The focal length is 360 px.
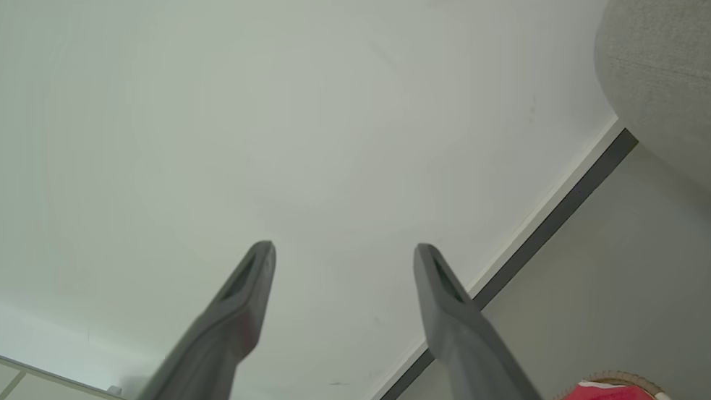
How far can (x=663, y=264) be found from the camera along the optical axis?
0.50m

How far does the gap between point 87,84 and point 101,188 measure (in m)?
0.20

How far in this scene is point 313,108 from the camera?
2.008 feet

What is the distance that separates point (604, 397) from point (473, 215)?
1.312 feet

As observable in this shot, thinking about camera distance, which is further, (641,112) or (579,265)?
(579,265)

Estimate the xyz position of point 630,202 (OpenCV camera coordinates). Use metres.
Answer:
(0.463, 0.004, 0.592)

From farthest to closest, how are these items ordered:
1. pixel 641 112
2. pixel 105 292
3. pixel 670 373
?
pixel 105 292, pixel 670 373, pixel 641 112

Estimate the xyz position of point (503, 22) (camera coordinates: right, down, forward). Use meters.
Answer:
(0.222, -0.267, 0.550)

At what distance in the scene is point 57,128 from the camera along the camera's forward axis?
0.63 m

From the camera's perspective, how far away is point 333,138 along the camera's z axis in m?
0.64

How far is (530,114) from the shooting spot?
61.3 cm

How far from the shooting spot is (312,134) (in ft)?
2.08

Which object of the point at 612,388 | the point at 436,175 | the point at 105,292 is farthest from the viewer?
the point at 105,292

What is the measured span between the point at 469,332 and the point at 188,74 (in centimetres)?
64.0

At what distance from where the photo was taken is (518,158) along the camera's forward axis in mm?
647

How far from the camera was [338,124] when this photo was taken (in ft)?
2.05

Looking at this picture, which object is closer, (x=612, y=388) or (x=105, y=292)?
(x=612, y=388)

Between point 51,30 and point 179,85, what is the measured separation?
8.36 inches

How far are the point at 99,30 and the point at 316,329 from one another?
727 millimetres

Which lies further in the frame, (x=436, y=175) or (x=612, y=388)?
(x=436, y=175)

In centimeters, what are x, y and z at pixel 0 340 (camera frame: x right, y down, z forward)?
(-97.2, 37.9, 87.5)

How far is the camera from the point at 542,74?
58.3 centimetres

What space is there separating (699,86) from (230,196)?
2.174 ft
